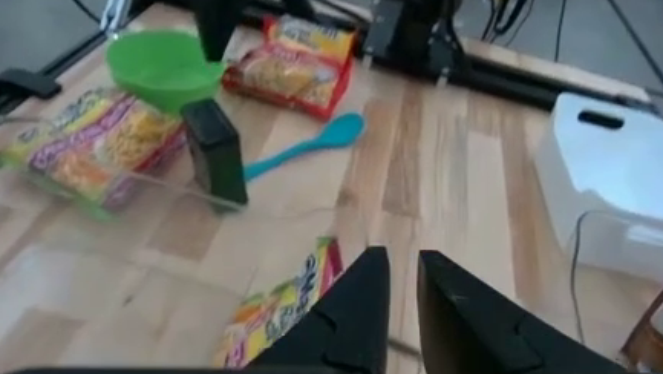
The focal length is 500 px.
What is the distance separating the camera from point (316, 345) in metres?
0.06

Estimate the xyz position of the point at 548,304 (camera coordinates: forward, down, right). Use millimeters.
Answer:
(431, 104, 193)

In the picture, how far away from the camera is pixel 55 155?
0.41 meters

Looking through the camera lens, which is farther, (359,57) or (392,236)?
(359,57)

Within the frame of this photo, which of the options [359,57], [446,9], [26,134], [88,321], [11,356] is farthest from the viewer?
[359,57]

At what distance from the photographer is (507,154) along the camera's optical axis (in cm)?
59.4

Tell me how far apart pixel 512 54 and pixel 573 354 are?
82.7 centimetres

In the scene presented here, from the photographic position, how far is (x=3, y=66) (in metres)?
2.03

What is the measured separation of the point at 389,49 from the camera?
27.11 inches

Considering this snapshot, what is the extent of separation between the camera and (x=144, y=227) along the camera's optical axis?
0.41 m

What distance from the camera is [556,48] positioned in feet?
10.86

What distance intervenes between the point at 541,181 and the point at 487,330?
0.54m

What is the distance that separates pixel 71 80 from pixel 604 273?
58.0 cm

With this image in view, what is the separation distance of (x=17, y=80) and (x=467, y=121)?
0.50 m

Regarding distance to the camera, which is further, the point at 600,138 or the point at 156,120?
the point at 600,138

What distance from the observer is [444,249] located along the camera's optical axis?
458 mm

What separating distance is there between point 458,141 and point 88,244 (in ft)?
1.34

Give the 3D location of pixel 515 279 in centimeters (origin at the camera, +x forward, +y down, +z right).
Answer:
(44.6, 8.5, 16.8)

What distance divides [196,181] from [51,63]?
0.789 feet

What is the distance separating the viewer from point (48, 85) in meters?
0.52

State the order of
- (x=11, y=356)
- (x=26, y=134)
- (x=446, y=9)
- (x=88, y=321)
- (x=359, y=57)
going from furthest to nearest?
(x=359, y=57)
(x=446, y=9)
(x=26, y=134)
(x=88, y=321)
(x=11, y=356)

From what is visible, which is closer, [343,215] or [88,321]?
[88,321]

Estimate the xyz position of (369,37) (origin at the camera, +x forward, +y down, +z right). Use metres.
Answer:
(0.694, -0.209, 0.055)
